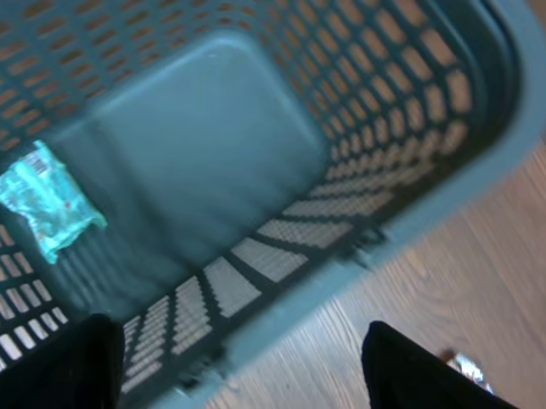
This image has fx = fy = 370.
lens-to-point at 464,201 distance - 21 centimeters
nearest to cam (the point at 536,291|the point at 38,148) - The point at 38,148
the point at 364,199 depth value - 27 centimeters
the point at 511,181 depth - 55 centimeters
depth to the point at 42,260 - 38 centimeters
